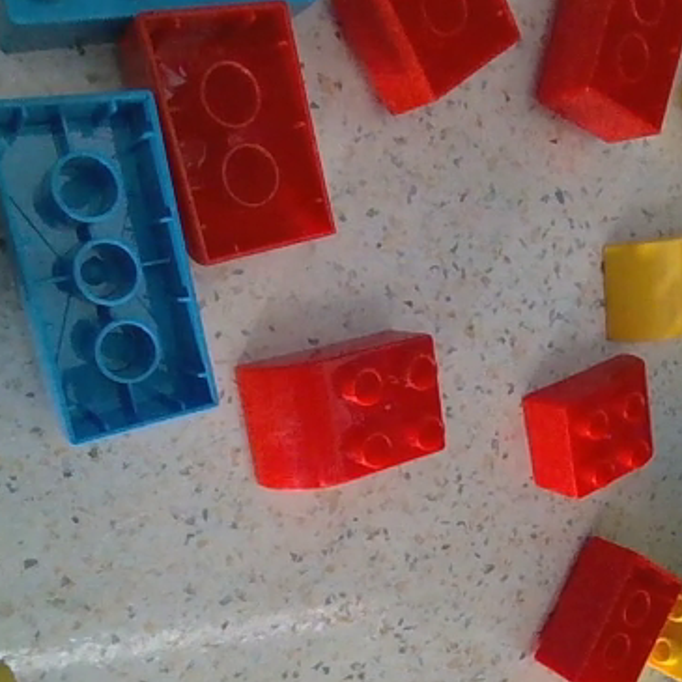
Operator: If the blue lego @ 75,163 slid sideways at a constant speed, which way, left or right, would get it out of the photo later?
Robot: right
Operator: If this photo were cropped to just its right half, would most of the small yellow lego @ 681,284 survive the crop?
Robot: yes
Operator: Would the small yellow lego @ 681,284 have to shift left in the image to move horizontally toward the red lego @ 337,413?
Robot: yes
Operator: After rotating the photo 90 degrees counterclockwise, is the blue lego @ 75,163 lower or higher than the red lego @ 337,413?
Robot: lower
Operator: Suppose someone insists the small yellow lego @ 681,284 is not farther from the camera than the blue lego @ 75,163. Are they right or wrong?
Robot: wrong
